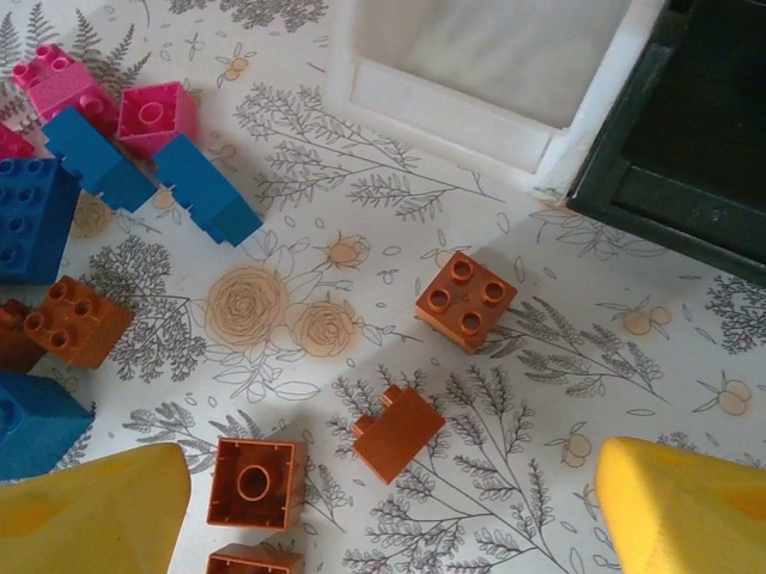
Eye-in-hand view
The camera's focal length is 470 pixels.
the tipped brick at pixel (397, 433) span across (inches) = 0.8
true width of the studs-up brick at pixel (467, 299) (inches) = 1.2
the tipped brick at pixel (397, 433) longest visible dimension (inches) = 1.2
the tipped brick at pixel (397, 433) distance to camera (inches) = 6.7
